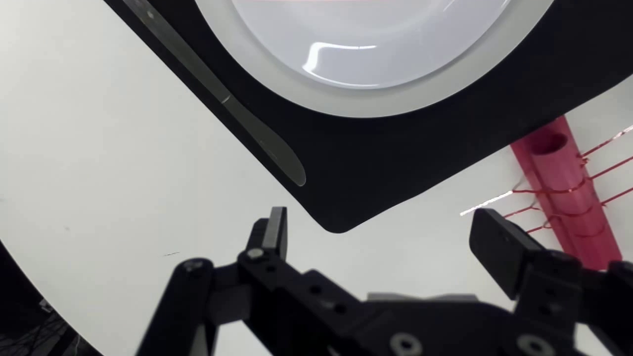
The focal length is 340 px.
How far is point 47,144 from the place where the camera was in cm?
31.7

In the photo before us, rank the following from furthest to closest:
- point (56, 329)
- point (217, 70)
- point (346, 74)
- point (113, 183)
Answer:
point (56, 329)
point (113, 183)
point (217, 70)
point (346, 74)

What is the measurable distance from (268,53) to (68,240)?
1.052 ft

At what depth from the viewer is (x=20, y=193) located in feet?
1.14

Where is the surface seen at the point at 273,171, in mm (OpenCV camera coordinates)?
(-35, -6, 315)

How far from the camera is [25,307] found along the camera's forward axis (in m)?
0.91

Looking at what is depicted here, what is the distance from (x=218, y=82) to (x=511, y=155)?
0.26 metres

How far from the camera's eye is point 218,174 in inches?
12.69

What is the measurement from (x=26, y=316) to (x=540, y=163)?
1.21 meters

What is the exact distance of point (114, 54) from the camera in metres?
0.27

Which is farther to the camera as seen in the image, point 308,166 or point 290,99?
point 308,166

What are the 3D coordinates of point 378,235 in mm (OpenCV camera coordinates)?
(69, 59, 346)

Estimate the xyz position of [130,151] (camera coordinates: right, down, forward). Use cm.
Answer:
(-16.8, -2.5, 31.5)

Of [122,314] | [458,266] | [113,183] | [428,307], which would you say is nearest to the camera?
[428,307]

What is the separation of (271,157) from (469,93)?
6.79 inches

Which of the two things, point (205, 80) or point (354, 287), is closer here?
point (205, 80)

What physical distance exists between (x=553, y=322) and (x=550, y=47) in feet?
0.78

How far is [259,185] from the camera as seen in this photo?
32.5cm

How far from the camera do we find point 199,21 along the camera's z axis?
251mm

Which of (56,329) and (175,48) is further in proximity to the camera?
(56,329)

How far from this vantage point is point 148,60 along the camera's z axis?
0.886 feet

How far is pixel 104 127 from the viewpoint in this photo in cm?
30.4

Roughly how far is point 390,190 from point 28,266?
0.43m
